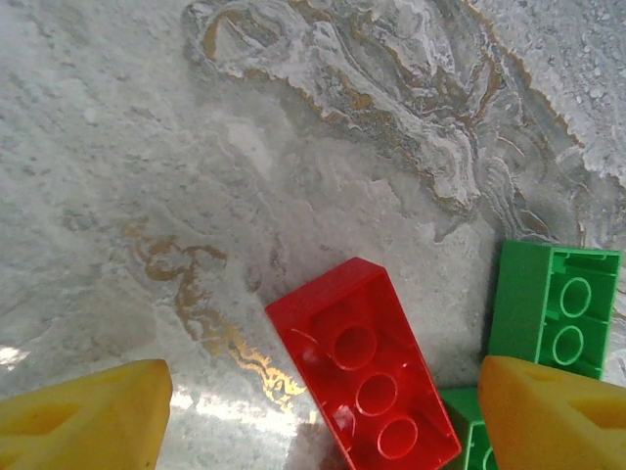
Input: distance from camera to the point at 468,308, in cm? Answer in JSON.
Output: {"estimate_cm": 13.7}
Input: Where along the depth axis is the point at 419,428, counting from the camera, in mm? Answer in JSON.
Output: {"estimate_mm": 115}
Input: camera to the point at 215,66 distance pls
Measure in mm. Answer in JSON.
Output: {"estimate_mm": 102}
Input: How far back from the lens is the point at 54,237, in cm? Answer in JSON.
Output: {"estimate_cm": 9.5}
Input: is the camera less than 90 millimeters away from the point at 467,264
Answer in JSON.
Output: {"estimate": false}
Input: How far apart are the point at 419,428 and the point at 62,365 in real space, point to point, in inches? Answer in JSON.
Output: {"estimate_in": 4.0}
